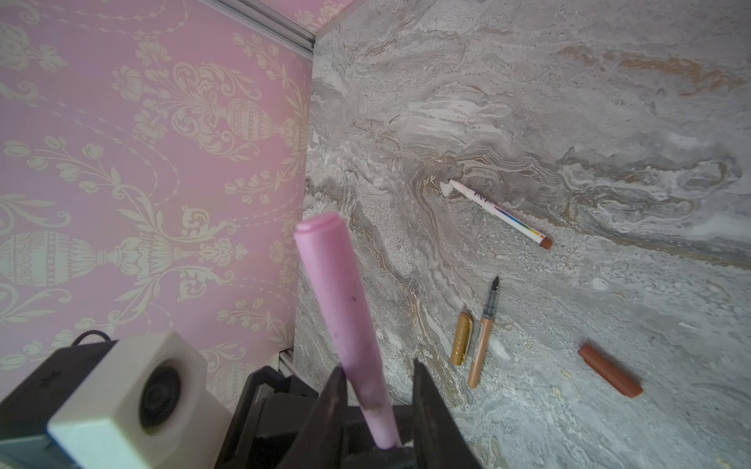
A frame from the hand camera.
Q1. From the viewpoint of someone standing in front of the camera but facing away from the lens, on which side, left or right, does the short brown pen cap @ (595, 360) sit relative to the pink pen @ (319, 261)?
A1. right

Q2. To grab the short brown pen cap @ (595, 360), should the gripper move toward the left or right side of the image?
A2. right

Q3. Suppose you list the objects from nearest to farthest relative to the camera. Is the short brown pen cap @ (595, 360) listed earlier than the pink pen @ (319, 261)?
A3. no

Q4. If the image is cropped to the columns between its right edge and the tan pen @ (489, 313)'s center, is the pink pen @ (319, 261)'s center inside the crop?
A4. no

